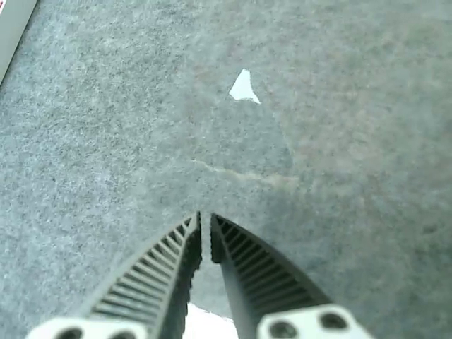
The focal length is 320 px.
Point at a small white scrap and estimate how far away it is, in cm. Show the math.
Pixel: (241, 91)
Edges: (230, 94), (251, 86)
Size in pixels = √((251 − 230)² + (94 − 86)²) = 22 px
Actual size ≈ 1.3 cm
Depth = focal length × actual size ÷ size in pixels = 320 × 1.3 ÷ 22 = 18.9 cm
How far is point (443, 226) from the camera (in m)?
0.145
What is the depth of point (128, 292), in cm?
8.6
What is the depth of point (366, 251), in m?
0.151
